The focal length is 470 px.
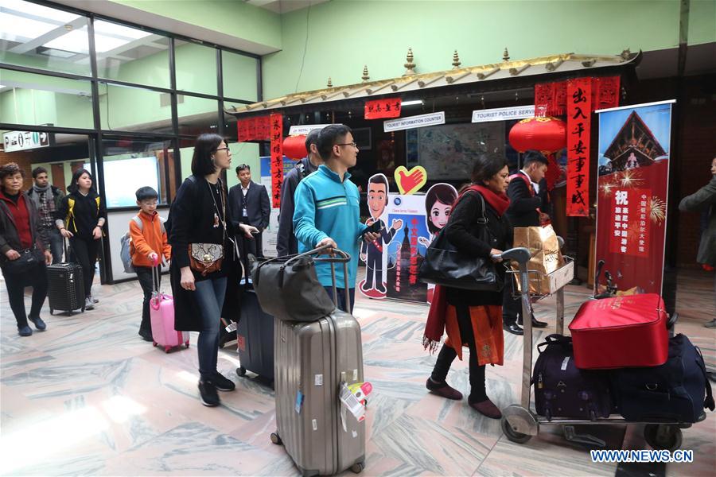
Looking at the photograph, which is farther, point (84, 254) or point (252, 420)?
point (84, 254)

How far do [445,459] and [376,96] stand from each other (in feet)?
14.0

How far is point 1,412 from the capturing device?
2814mm

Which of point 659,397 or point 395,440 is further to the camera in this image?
point 395,440

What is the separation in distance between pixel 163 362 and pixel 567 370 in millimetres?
2803

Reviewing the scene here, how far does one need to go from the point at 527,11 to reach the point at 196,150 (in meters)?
5.27

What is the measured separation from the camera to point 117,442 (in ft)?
7.96

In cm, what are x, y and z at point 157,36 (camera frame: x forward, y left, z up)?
(720, 306, 308)

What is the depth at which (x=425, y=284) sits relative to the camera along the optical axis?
5012 millimetres

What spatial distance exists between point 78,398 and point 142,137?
16.0 ft

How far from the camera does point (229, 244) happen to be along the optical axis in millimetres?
2828

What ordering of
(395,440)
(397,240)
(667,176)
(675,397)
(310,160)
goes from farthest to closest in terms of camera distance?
(397,240) → (667,176) → (310,160) → (395,440) → (675,397)

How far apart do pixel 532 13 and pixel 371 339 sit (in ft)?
15.8

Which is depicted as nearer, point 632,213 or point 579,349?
point 579,349

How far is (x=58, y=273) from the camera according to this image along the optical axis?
4.89m

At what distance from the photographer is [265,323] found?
9.85 feet

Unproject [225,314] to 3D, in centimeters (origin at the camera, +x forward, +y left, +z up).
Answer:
(298, 83, -48)

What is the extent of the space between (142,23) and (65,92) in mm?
1602

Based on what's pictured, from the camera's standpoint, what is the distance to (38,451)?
236 centimetres

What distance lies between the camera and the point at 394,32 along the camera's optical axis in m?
7.27

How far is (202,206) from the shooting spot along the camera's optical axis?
2.67m

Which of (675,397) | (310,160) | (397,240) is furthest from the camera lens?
(397,240)

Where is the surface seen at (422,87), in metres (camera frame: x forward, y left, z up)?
(5.23, -0.72, 1.68)
